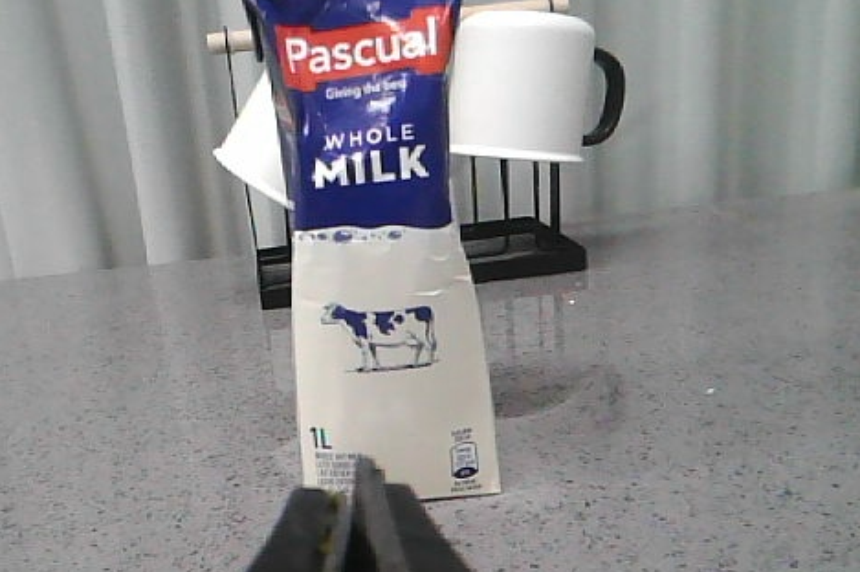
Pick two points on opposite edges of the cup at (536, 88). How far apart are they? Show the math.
True span ≈ 8.5 cm
Edges: (531, 160), (542, 14)
Span in the image = √((542 - 531)² + (160 - 14)²) = 146 px
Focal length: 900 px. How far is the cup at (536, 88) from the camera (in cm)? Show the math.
Depth = focal length × true span / span in the image = 900 × 8.5 / 146 = 52.4 cm
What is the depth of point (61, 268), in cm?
77.7
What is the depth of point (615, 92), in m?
0.623
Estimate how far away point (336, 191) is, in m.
0.291
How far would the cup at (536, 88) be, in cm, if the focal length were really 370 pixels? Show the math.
Depth = focal length × true span / span in the image = 370 × 8.5 / 146 = 21.5 cm
